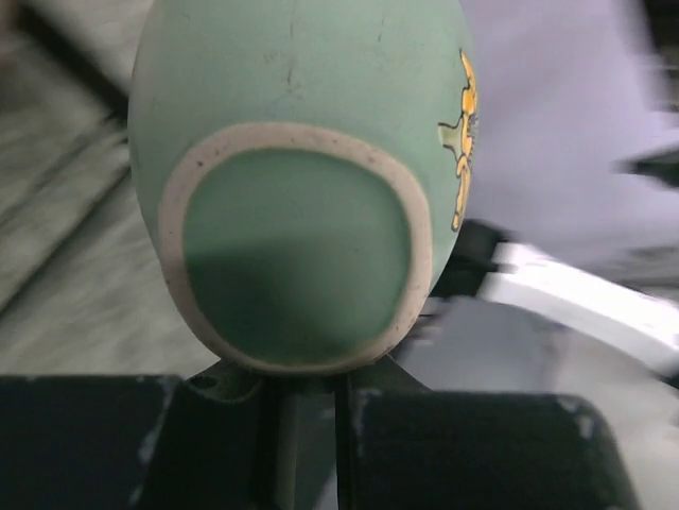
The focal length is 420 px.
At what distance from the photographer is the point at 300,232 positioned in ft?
0.223

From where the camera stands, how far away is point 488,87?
63.8 centimetres

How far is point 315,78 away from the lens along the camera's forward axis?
0.062 m

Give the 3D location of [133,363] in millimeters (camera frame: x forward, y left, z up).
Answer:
(324, 161, -83)

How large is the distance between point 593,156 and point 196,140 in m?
0.714

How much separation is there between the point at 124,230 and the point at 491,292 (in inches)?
14.69

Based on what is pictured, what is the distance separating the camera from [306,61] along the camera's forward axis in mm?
62

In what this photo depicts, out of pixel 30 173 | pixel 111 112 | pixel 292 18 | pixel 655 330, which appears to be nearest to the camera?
pixel 292 18

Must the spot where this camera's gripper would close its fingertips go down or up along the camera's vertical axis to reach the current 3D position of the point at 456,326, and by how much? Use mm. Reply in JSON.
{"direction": "down", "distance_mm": 95}

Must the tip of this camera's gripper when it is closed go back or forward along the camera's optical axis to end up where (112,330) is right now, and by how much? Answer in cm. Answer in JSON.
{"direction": "forward", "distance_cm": 16.7}

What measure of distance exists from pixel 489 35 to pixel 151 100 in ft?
2.123

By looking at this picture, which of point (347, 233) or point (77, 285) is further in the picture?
point (77, 285)

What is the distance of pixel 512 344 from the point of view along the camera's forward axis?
83.1cm

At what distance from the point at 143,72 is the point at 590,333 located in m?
0.489

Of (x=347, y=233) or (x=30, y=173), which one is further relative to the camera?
(x=30, y=173)

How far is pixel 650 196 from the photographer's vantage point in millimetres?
628

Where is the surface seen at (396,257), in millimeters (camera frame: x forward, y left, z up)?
(72, -10, 0)

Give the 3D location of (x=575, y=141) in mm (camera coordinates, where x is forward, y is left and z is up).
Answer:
(629, -363, 177)

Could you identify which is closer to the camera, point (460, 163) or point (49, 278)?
point (460, 163)

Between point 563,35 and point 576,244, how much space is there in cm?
35.5

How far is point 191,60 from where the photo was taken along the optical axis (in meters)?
0.065

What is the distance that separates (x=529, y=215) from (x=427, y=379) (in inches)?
14.27

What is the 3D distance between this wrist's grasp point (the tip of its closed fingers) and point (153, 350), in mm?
243

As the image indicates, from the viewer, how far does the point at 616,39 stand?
527 millimetres

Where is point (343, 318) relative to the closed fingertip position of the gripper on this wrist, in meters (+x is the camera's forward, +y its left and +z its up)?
(-0.075, -0.007, 0.007)

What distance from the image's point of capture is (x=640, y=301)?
16.61 inches

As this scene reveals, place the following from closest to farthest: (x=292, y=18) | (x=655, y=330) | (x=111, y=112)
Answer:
(x=292, y=18) → (x=111, y=112) → (x=655, y=330)
